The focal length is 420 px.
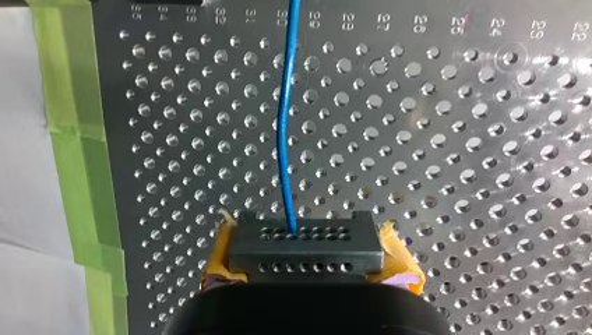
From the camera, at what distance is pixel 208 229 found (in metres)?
0.319

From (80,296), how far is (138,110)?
0.196 metres

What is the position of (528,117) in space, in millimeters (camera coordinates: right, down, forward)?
(129, -34, 236)

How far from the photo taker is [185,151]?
0.302 meters

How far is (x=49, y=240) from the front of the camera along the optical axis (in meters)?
0.368

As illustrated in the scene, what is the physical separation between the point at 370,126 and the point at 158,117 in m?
0.149

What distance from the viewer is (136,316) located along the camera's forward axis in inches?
14.62

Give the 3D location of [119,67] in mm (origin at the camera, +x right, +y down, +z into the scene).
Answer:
(-124, -77, 293)

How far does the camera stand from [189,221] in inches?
12.65

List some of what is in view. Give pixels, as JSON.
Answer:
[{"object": "blue cable", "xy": [285, 140]}]

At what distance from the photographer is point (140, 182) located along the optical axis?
32.1cm

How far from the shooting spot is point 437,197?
26.4cm

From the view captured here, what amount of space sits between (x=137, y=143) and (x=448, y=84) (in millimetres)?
217

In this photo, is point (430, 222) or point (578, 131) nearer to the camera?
point (578, 131)

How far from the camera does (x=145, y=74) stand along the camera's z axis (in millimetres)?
289

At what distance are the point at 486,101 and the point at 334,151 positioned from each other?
0.093 meters

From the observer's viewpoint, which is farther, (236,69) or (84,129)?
(84,129)

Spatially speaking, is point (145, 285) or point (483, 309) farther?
point (145, 285)
